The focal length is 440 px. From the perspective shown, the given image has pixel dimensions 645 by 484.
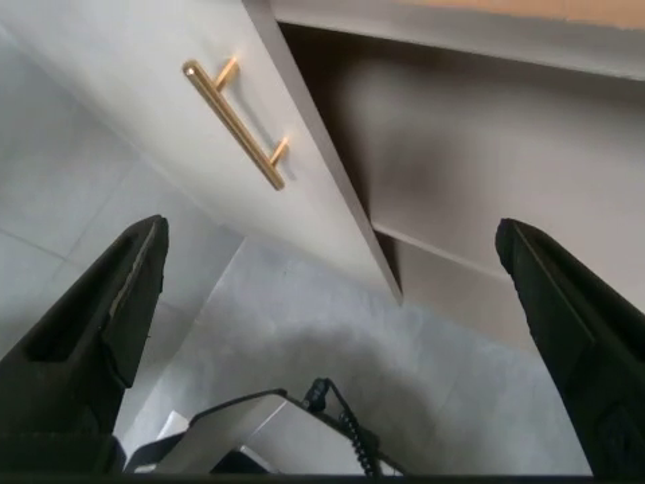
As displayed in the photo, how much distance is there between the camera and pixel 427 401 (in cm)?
81.5

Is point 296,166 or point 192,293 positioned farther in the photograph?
point 192,293

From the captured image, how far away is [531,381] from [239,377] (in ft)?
1.857

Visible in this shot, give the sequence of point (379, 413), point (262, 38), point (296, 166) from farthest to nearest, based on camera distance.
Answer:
point (379, 413) → point (296, 166) → point (262, 38)

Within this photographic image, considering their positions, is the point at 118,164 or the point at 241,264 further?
the point at 241,264

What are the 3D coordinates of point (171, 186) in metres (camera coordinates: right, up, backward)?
(-0.278, 0.103, -0.797)

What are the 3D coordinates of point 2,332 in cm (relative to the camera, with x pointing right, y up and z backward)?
(-48.1, -13.6, -63.6)

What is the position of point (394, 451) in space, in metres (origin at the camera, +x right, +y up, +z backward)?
(0.130, -0.379, -0.803)

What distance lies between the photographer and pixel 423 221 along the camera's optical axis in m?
0.505

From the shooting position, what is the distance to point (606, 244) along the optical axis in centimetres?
44.2

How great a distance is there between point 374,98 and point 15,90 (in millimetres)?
451

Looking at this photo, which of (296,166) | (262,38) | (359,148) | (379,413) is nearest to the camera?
(262,38)

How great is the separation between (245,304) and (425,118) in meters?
0.611

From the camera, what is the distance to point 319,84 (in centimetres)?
61.9

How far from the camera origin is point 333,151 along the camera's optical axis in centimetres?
37.5

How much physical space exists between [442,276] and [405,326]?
0.172m

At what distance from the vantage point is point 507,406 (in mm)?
775

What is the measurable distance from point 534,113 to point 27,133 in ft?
2.074

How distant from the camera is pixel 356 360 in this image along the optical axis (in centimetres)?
87.9

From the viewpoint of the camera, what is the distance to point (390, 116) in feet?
1.864

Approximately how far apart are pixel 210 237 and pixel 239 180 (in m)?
0.434

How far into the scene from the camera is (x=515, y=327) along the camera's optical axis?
2.263ft
